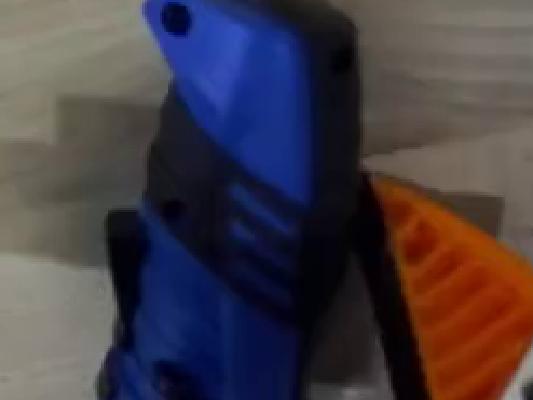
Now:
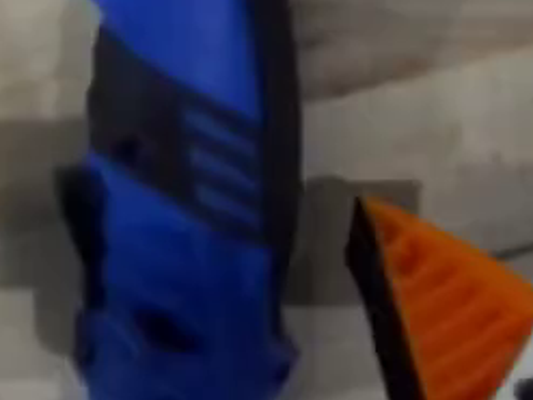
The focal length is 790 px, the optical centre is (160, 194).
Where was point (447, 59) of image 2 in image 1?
[476, 127]
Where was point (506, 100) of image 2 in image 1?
out of view
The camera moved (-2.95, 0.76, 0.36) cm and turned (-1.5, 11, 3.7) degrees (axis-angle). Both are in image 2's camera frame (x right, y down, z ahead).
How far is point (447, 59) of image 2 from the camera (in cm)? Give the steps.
Same point in image 1: (476, 127)
Lens distortion: small
With the camera's turn undone = (476, 127) rotated by (1.5, -11, -3.7) degrees = (306, 96)
Shift in x = 306 − 447 = -141 px
Pixels from centre = 306 − 160 = 146 px
Depth = (focal length × move right − pixels from centre × move ahead) ÷ shift = (790 × (-2.95) − 146 × 0.36) ÷ (-141) = (-2330.5 − 52.56) ÷ (-141) = -2383.06 ÷ (-141) = 16.9 cm
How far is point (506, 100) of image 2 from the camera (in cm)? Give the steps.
Same point in image 1: out of view, so can't triangulate
Depth by eye ≈ 17.4 cm
